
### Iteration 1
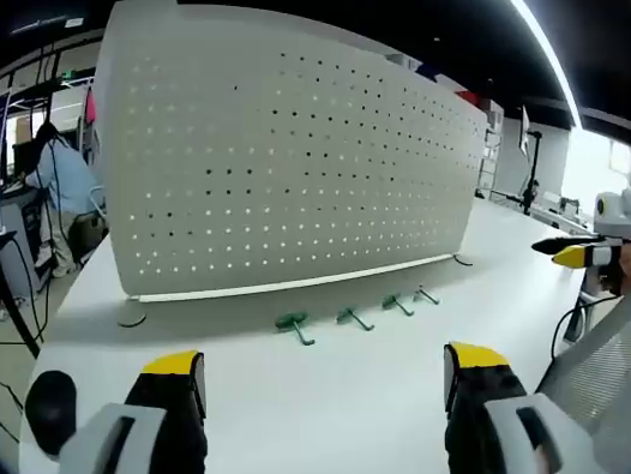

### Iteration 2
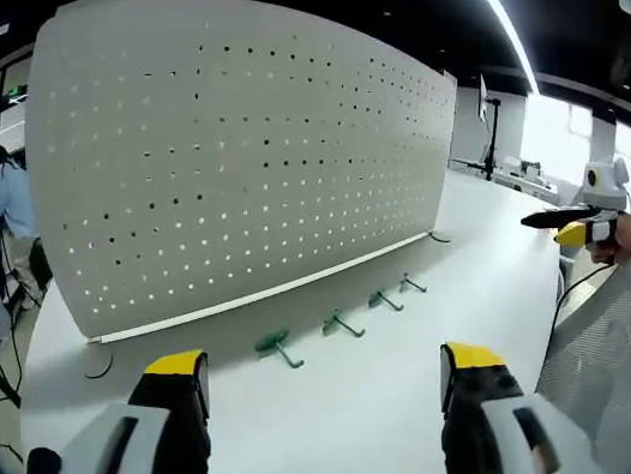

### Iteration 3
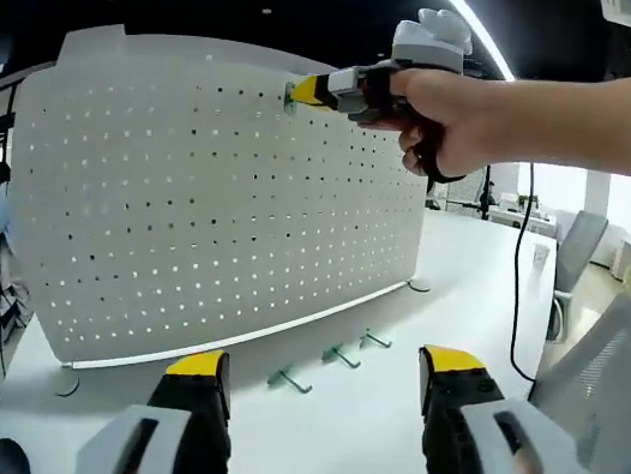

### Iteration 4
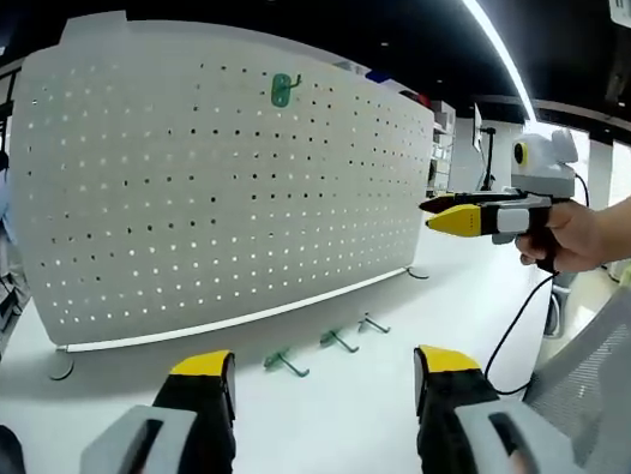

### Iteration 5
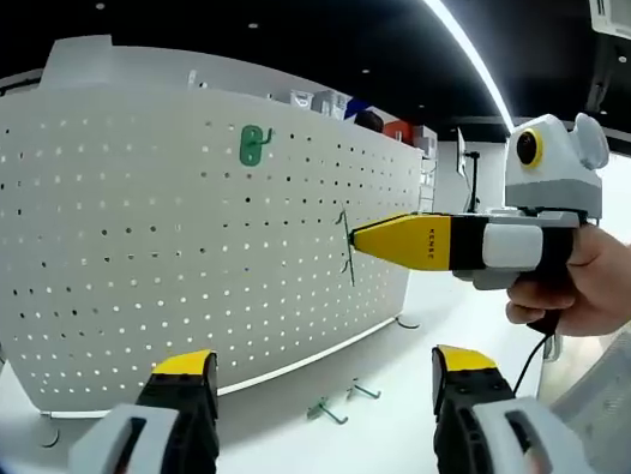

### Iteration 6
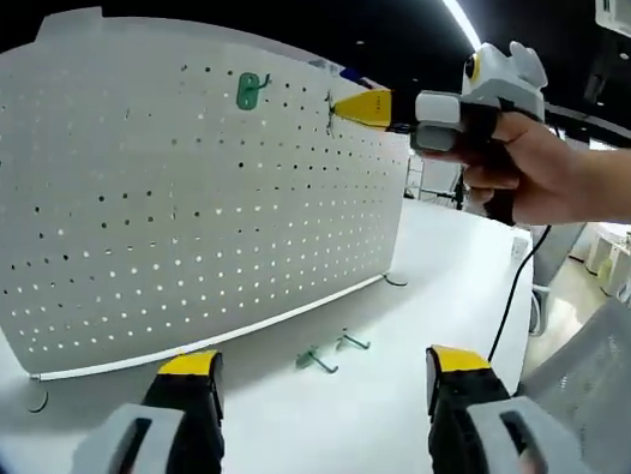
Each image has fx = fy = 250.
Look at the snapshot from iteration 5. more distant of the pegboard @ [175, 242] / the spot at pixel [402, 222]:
the pegboard @ [175, 242]
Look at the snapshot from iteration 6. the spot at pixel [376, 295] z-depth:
48.2 centimetres
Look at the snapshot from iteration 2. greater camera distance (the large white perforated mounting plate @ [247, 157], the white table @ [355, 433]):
the large white perforated mounting plate
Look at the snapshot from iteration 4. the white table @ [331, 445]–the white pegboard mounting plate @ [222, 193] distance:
29.1 centimetres
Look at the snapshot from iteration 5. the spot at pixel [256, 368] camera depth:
31.7 centimetres
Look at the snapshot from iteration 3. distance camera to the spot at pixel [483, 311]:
43.1 centimetres
